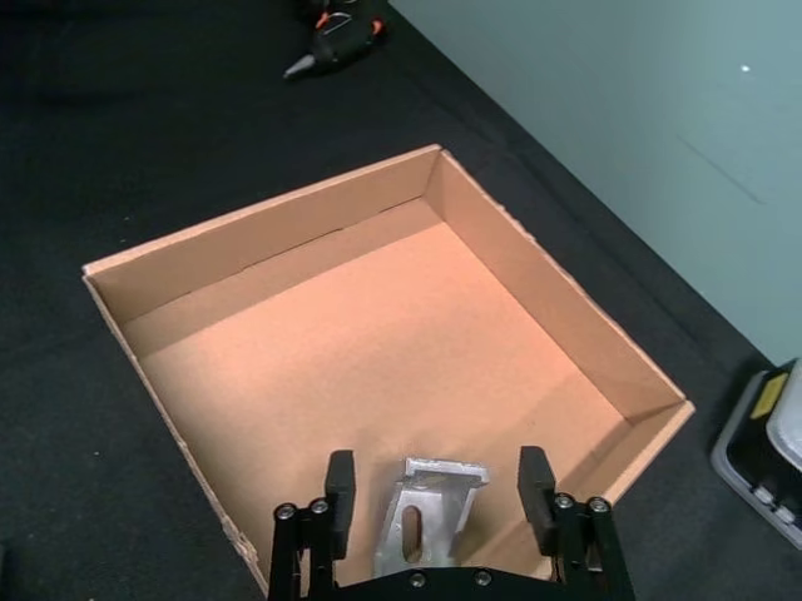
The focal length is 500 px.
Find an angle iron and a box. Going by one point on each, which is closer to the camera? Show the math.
Angle iron: at (426, 520), depth ≈ 20.6 cm
Box: at (270, 224), depth ≈ 24.8 cm
Comparison: 20.6 < 24.8
Answer: angle iron
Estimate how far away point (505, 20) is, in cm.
68.0
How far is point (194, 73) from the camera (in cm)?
33.8
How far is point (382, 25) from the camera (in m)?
0.41
